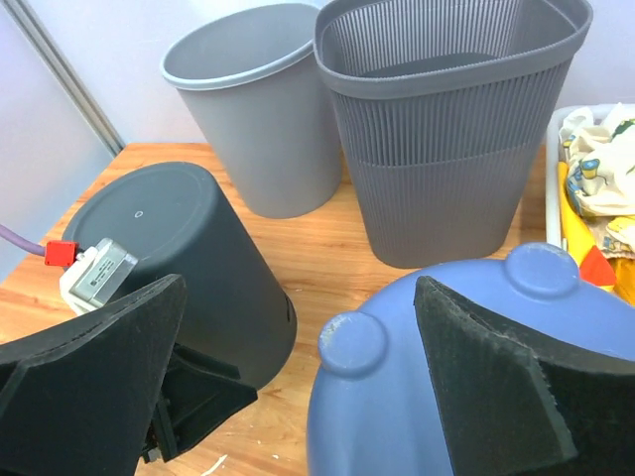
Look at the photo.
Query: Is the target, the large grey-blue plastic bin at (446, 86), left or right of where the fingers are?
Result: right
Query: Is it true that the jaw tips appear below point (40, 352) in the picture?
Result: no
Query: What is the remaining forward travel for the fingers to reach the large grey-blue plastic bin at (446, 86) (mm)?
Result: 218
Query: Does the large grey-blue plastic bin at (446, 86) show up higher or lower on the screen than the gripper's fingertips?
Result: higher
